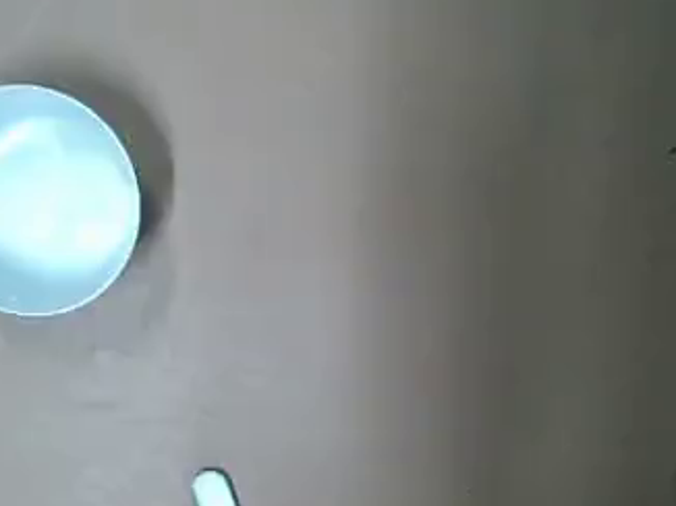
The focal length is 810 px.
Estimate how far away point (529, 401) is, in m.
0.484
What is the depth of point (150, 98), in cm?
44.8
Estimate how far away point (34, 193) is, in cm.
45.8
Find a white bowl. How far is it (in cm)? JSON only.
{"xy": [25, 187], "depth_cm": 45.7}
